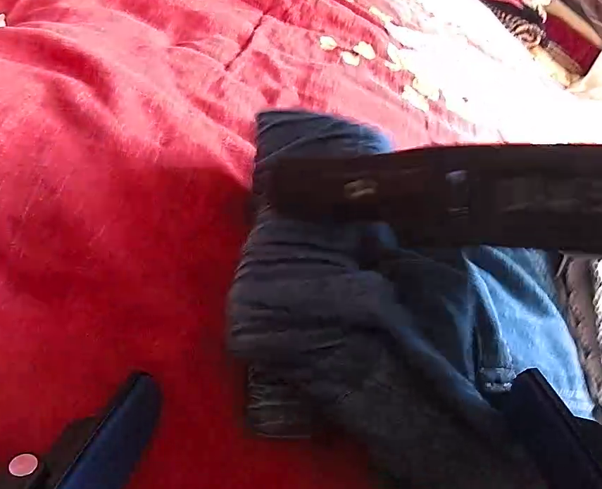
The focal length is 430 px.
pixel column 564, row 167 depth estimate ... 6.5 centimetres.
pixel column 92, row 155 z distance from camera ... 13.8 centimetres.
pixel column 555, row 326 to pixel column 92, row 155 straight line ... 18.9 centimetres.
